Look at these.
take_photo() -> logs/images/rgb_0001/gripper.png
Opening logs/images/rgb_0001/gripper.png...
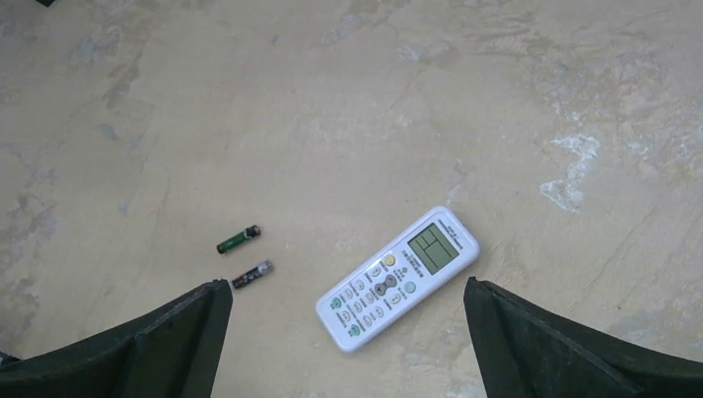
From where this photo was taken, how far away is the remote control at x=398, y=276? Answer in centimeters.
I'd say 31.9 centimeters.

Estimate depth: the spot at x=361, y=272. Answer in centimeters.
About 32.9 centimeters.

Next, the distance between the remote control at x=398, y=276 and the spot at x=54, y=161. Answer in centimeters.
Estimated: 43.0 centimeters.

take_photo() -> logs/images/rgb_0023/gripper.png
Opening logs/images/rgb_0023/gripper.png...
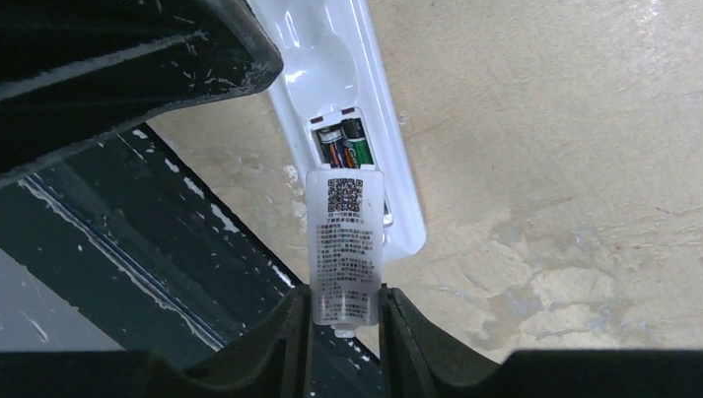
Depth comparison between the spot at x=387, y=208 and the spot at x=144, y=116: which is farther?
That would be the spot at x=387, y=208.

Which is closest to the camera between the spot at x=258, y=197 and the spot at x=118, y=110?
Pretty sure it's the spot at x=118, y=110.

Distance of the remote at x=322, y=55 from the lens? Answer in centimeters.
That's 16.8 centimeters.

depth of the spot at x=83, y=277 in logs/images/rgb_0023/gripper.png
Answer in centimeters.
23.4 centimeters.

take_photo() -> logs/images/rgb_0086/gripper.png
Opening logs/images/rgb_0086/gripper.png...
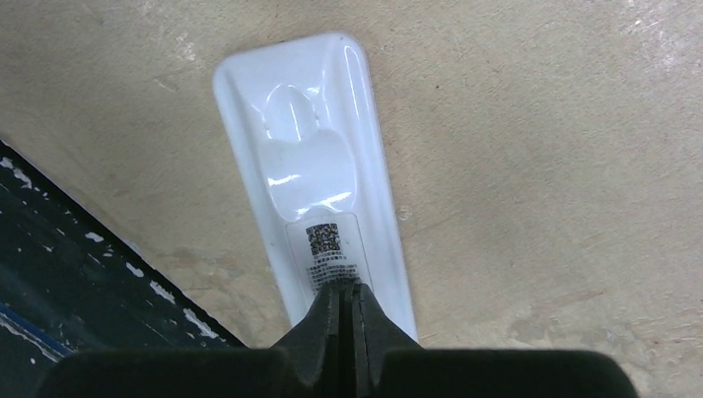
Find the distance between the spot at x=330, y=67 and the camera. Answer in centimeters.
Somewhere near 12.8 centimeters.

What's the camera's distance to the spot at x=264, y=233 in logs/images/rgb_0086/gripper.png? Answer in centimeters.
Estimated at 15.4 centimeters.

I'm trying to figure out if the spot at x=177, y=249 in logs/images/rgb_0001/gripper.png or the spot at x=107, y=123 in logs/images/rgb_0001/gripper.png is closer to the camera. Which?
The spot at x=177, y=249 in logs/images/rgb_0001/gripper.png.

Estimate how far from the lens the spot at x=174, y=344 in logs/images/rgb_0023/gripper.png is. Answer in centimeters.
Around 24.9 centimeters.

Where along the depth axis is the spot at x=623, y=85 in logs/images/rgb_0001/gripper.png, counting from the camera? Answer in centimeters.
Roughly 31.7 centimeters from the viewpoint.

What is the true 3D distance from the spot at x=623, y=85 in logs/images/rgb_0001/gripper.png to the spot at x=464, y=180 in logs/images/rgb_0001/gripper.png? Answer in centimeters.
Looks like 13.5 centimeters.

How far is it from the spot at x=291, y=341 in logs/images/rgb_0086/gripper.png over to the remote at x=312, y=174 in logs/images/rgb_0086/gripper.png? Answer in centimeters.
Straight line: 6.1 centimeters.

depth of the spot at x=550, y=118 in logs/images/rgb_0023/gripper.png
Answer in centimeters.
It's about 19.2 centimeters away.

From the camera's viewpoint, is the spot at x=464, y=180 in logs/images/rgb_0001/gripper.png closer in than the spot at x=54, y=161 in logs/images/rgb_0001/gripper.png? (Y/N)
Y

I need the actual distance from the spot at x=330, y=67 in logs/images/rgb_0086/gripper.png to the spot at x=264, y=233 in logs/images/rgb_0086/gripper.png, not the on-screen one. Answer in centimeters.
Somewhere around 6.3 centimeters.

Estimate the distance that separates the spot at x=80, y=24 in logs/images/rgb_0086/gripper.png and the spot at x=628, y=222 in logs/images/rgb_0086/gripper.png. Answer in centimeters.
Close to 20.9 centimeters.

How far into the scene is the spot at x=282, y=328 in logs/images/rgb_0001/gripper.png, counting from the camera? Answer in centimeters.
36.3 centimeters from the camera.

